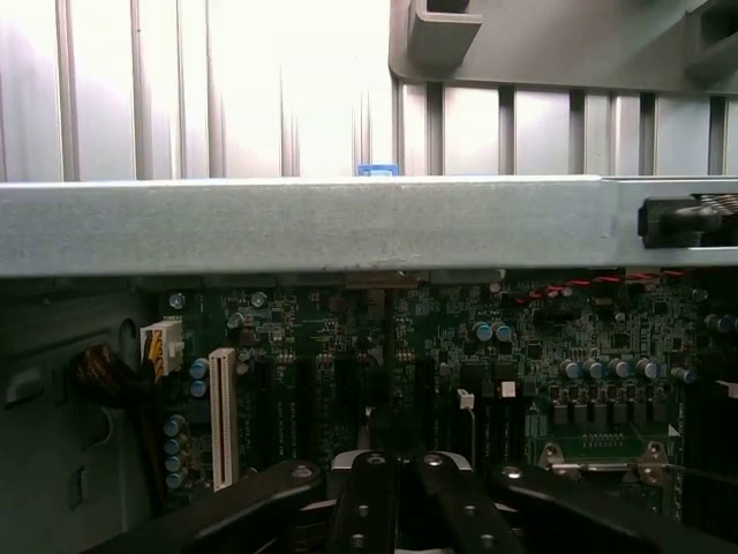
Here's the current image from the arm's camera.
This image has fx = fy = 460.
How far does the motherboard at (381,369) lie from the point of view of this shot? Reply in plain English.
About 233 mm.
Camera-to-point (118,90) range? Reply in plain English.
It's 234 mm away.
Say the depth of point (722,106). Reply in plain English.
I'd say 251 mm.
